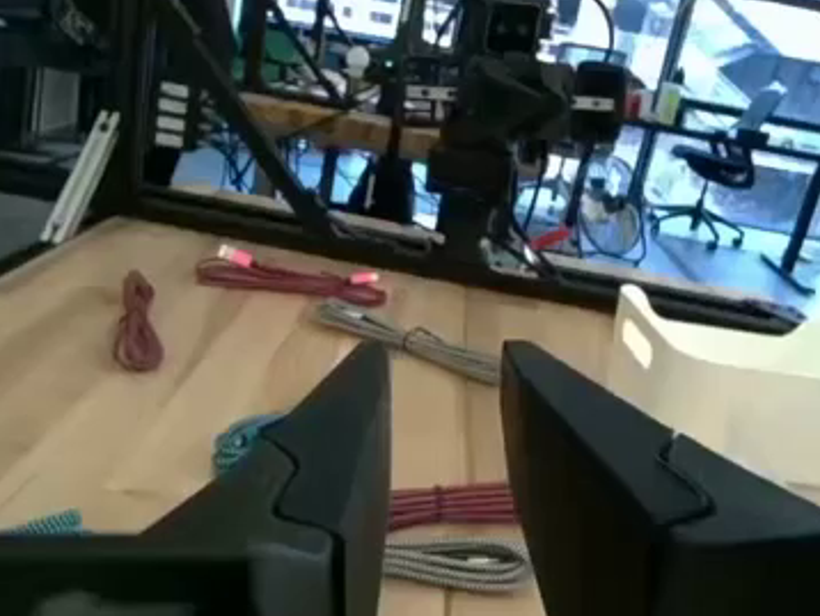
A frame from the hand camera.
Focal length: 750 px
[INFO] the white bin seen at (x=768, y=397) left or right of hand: Right.
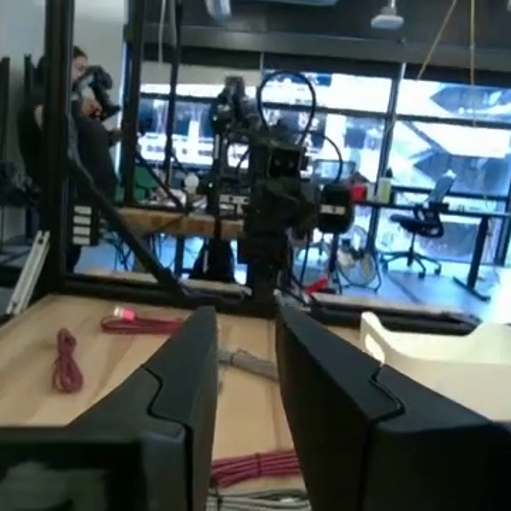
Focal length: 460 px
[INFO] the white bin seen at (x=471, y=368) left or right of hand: Right.
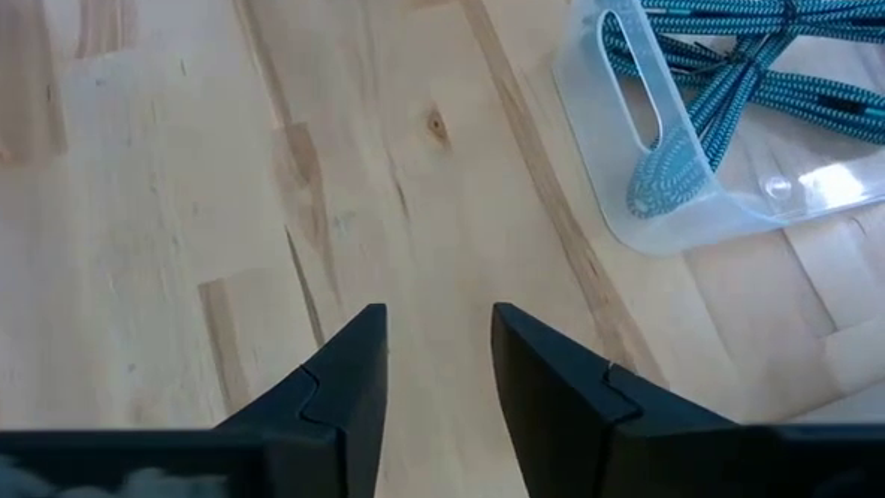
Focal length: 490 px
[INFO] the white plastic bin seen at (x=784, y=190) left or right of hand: Right.
